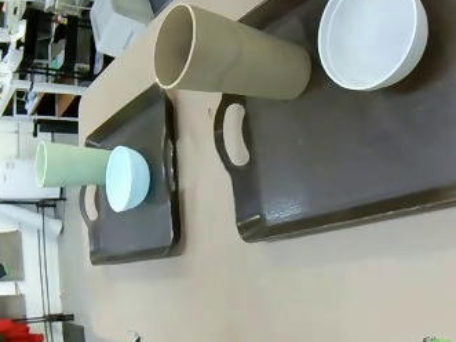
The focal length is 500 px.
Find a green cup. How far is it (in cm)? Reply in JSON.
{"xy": [62, 164], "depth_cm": 86.3}
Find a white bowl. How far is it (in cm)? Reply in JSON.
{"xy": [374, 19], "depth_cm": 46.9}
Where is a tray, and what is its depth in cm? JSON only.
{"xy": [453, 134], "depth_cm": 42.0}
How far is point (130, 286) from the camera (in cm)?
94.5
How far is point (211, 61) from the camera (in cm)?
45.5
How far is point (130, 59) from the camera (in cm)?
94.7
